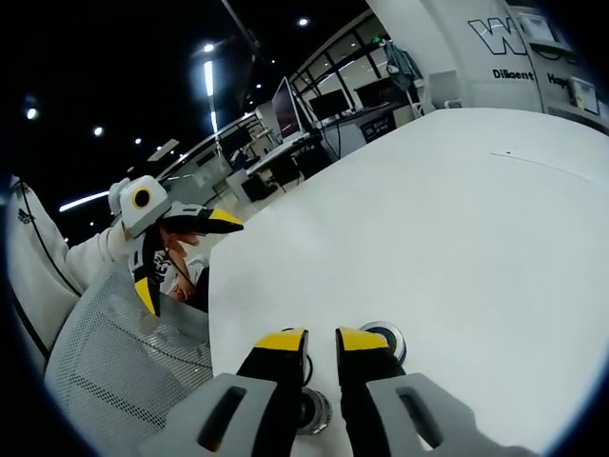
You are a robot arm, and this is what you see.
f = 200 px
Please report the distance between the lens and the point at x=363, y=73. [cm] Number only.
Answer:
277.7
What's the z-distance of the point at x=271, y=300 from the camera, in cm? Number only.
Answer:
23.8
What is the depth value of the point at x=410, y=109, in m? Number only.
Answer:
1.794
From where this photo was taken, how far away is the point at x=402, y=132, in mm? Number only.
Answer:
593
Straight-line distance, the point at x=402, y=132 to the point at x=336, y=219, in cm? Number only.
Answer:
50.6
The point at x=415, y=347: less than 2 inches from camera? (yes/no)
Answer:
no
